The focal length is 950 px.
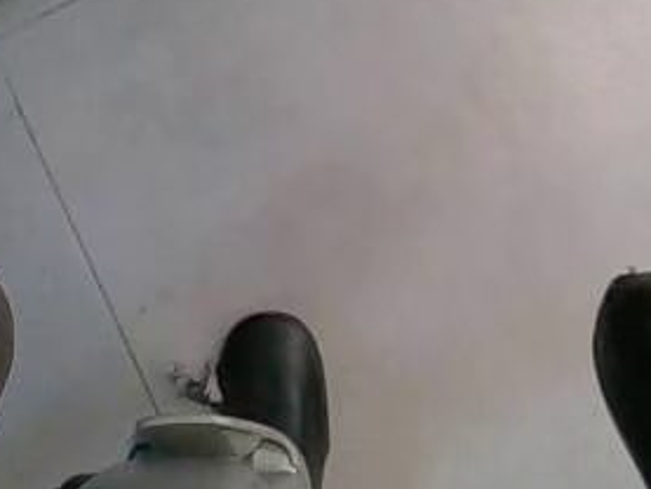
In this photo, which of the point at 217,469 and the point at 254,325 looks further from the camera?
the point at 254,325

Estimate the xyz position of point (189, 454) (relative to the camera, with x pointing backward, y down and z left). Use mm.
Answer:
(-355, 78, 51)

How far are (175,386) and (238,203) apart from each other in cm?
13.1

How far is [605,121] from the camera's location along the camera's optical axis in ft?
2.068

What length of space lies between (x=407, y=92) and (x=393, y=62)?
0.073 feet

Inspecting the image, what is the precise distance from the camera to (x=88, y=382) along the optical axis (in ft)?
2.117

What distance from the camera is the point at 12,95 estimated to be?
634mm

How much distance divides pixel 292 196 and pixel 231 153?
0.161 ft

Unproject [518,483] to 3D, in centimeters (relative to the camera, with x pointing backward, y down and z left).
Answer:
(-63.8, 15.5, -12.5)

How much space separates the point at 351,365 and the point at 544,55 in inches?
9.48

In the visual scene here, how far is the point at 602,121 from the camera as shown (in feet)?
2.068

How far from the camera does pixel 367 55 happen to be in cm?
63.2

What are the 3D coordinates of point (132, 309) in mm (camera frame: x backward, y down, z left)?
(-643, 44, 131)

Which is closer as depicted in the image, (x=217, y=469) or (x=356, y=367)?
(x=217, y=469)

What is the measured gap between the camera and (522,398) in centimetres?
63.6

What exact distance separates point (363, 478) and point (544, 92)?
0.922 ft

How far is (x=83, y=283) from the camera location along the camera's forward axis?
64.1 cm

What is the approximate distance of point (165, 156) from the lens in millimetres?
631

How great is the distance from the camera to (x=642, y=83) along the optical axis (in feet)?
2.069

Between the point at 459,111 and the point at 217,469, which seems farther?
the point at 459,111

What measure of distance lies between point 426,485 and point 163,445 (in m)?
0.316
